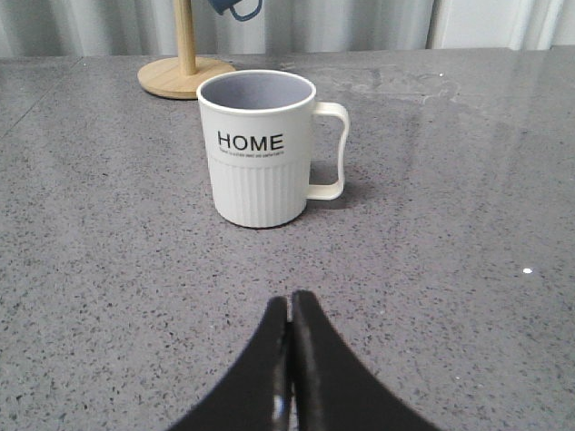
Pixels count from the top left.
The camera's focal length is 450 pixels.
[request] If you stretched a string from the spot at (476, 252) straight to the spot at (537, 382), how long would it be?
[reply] About 104 millimeters apart.
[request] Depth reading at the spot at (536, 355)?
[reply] Somewhere near 254 millimeters.
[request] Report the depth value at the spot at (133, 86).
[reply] Around 579 millimeters.
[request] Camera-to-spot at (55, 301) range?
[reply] Maybe 280 millimeters.
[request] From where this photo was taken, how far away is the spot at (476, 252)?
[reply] Around 324 millimeters.
